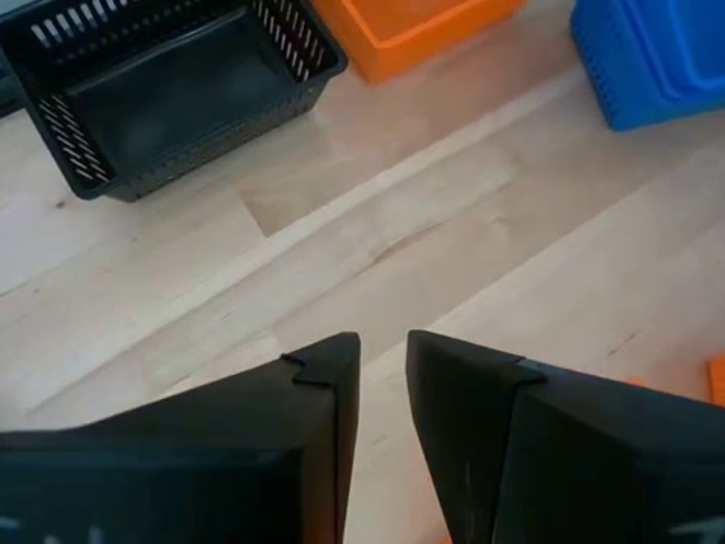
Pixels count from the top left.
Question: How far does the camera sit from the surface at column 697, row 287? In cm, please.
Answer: Roughly 35.0 cm from the viewpoint.

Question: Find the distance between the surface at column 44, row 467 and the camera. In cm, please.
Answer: 3.3 cm.

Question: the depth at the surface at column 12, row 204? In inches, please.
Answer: I'd estimate 11.2 in.

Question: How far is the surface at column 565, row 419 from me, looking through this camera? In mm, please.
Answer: Somewhere near 52 mm.

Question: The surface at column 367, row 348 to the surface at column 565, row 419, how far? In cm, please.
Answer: Approximately 25.0 cm.

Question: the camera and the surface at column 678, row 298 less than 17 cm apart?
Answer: no

